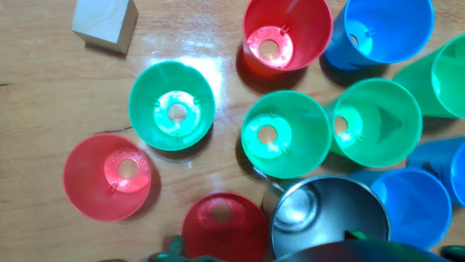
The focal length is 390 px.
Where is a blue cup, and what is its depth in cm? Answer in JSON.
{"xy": [383, 24], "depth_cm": 39.2}
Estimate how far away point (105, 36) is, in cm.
37.2
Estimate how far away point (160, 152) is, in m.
0.427
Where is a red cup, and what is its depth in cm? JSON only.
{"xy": [107, 196], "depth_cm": 40.0}
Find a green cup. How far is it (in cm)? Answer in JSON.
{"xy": [286, 156], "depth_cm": 41.3}
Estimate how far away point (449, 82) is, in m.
0.401
